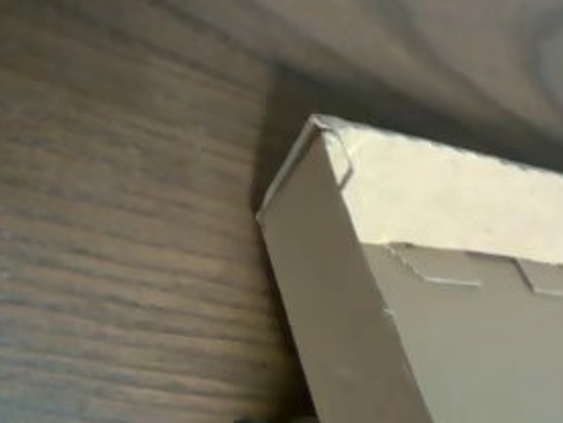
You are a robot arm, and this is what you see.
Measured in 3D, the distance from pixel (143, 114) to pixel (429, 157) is 8.6 cm.
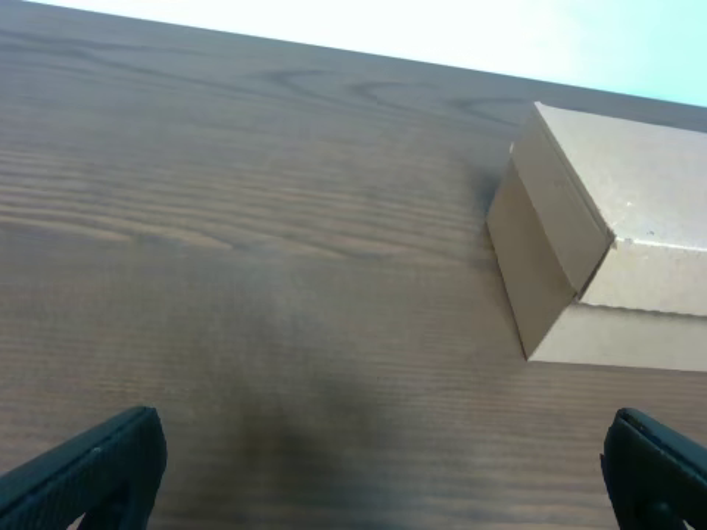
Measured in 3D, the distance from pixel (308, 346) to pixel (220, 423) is 6.2 cm.
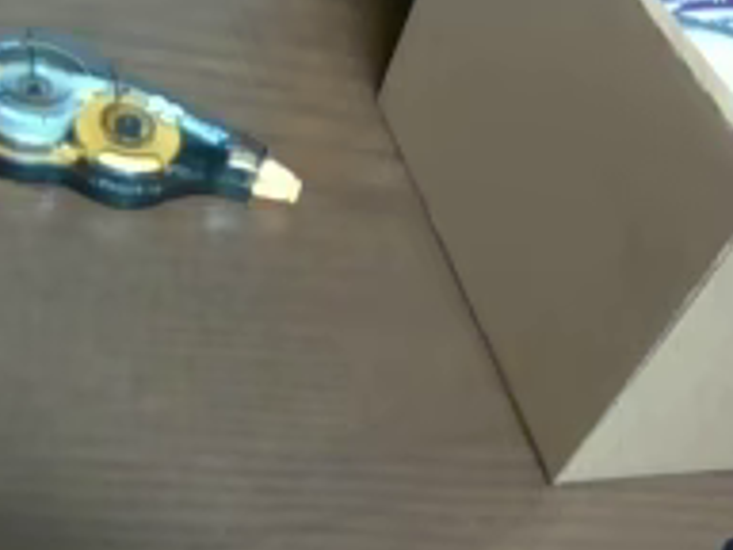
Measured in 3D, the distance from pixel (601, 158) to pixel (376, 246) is 8.1 cm.
